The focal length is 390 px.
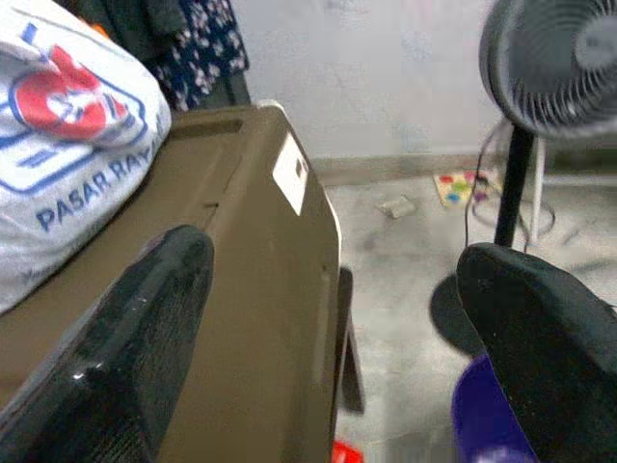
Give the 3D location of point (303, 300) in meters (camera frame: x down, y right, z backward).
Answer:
(0.062, -0.007, -0.352)

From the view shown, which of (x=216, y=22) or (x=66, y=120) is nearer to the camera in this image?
(x=66, y=120)

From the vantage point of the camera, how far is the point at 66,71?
0.279 m

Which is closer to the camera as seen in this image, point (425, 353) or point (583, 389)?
point (583, 389)

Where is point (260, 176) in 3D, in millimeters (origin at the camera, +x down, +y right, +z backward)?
(-48, -43, -341)

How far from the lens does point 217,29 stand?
1060 mm

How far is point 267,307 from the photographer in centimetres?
29.0

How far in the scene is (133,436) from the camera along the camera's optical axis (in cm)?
6.2

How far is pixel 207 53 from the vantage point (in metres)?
1.050

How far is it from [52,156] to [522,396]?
12.10 inches

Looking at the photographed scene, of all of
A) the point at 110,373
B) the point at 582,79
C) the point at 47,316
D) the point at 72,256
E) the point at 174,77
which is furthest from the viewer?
the point at 174,77

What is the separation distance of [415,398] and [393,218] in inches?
23.74

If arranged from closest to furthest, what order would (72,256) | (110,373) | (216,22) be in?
(110,373)
(72,256)
(216,22)

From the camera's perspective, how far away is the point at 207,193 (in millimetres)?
312

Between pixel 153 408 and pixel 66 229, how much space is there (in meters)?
0.257

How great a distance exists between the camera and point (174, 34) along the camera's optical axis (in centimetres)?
85.6

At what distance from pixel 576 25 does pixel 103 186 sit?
600 millimetres

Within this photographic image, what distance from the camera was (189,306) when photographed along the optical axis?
8.5 cm

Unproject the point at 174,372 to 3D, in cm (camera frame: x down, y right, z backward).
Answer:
(2.8, -2.7, -7.8)

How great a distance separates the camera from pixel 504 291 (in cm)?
8.2

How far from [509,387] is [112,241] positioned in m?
0.299

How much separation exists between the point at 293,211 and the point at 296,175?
0.054 m

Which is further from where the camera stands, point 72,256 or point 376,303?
point 376,303
